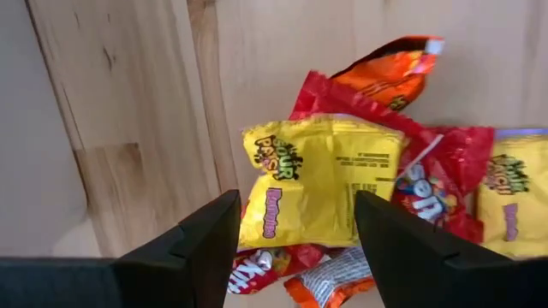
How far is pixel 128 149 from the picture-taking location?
164 millimetres

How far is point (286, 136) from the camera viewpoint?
4.88 inches

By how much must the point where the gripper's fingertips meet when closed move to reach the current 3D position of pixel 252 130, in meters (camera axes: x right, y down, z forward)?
(-0.021, -0.031, 0.016)

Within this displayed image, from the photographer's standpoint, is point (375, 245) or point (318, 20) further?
point (318, 20)

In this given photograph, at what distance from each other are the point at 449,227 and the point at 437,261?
10.0cm

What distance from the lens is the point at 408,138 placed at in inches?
5.39

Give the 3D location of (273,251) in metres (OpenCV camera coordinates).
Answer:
(-0.001, 0.049, 0.142)

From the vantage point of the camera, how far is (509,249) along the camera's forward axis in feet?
0.510

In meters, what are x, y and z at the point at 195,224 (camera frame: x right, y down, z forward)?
(-0.022, 0.018, 0.075)

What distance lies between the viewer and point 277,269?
14.3 cm

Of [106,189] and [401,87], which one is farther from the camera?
[106,189]

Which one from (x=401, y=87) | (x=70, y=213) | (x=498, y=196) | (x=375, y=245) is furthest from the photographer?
(x=70, y=213)

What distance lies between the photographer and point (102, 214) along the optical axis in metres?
0.174

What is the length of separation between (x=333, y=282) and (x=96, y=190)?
0.497 ft

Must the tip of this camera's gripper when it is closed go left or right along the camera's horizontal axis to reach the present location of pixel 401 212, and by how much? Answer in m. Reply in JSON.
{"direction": "right", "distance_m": 0.028}

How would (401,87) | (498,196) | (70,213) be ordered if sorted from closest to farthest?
(401,87), (498,196), (70,213)

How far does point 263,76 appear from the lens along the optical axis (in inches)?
5.99

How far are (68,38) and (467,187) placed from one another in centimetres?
23.3

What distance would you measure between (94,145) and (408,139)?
176 millimetres

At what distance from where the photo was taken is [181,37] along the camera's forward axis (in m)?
0.149

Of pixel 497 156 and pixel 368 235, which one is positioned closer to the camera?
pixel 368 235

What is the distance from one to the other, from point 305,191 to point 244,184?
0.056 meters

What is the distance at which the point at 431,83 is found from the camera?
0.491 ft

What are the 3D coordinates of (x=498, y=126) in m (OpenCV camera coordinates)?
(0.125, -0.017, 0.153)

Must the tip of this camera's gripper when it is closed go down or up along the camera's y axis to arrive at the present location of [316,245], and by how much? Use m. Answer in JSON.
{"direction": "down", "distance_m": 0.029}

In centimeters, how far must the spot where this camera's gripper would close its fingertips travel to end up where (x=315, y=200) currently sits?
1.5

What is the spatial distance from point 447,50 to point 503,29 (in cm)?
2.9
